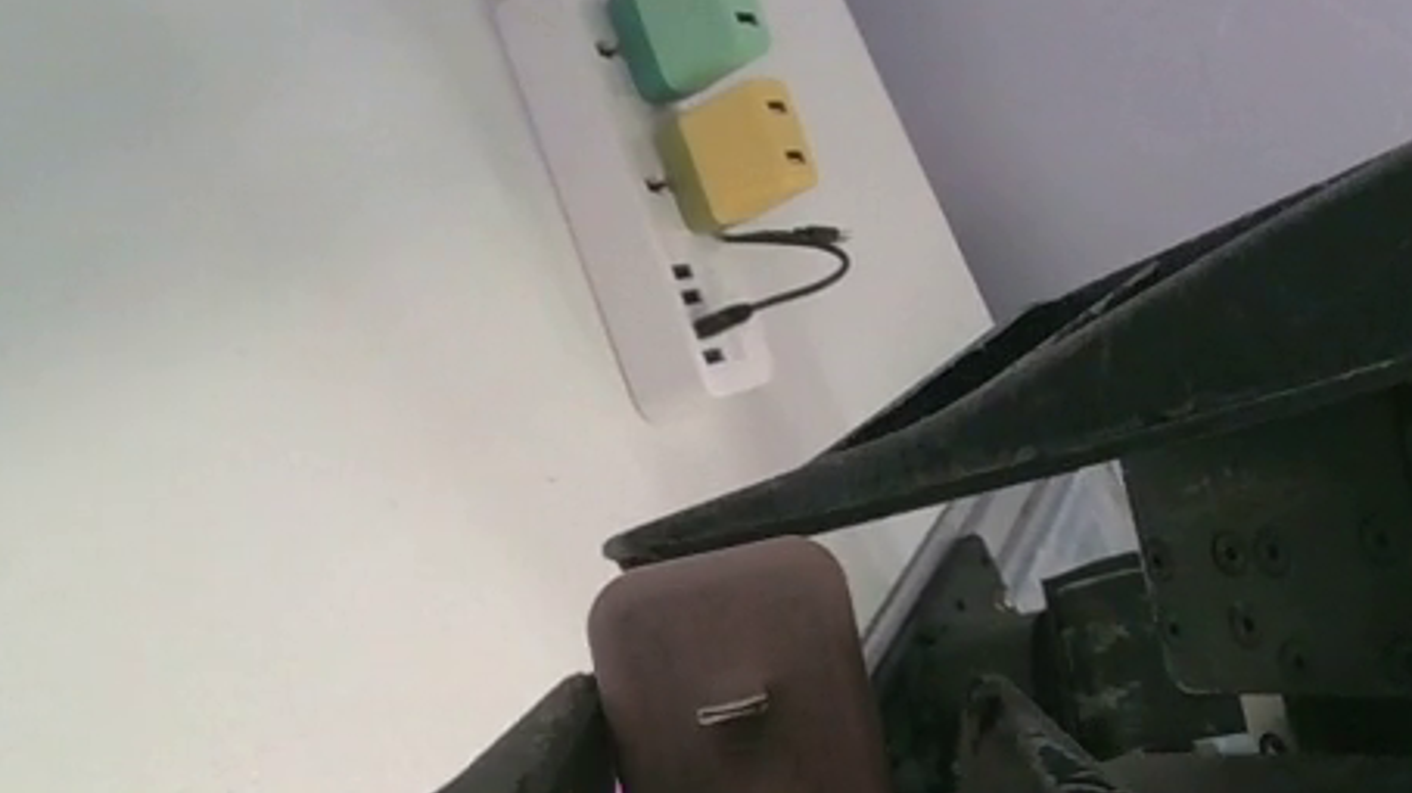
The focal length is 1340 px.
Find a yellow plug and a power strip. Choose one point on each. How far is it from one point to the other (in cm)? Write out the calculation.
Yellow plug: at (732, 144), depth ≈ 45.9 cm
Power strip: at (651, 262), depth ≈ 46.2 cm
Gap across the image ≈ 4.9 cm
Depth gap = 46.2 - 45.9 = 0.3 cm
Distance = √(gap across the image² + depth gap²) = √(4.9² + 0.3²) = 4.9 cm
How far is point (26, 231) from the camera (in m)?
0.309
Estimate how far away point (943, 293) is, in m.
0.720
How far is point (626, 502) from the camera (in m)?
0.464
